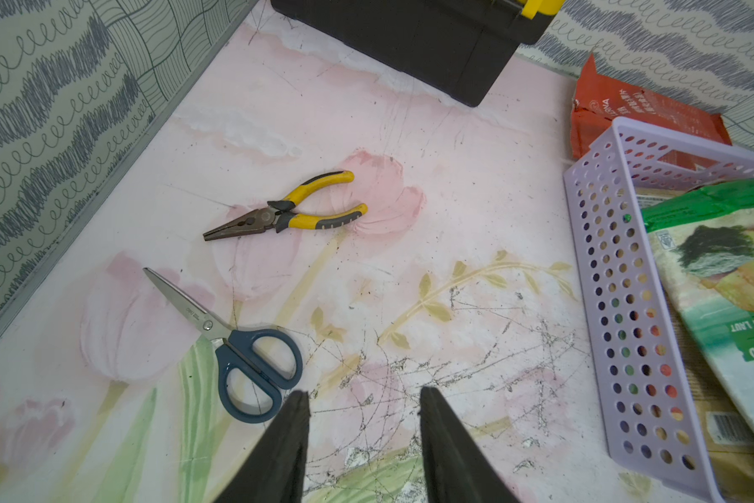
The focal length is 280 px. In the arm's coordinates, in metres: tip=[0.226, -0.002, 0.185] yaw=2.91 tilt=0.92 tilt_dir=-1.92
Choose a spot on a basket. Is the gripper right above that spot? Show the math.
Basket: pixel (656, 442)
Going straight down, the gripper lands at: (335, 393)
Error right in the picture ≈ 0.254 m
Error up in the picture ≈ -0.035 m
Picture right, in the arm's axes = (cos(yaw), sin(yaw)) = (cos(2.91), sin(2.91)) = (-0.973, 0.230)
Picture up, in the arm's axes = (-sin(yaw), cos(yaw)) = (-0.230, -0.973)
Move = error right × picture right + error up × picture up = 0.254 × (-0.973, 0.230) + (-0.035) × (-0.230, -0.973) = (-0.239, 0.092) m
New position = tip + move = (0.226, -0.002) + (-0.239, 0.092) = (-0.013, 0.090) m
Length of the move = √((-0.239)² + 0.092²) = 0.256 m
Lined up (within 0.02 m)? 0.256 ≥ 0.02, so no
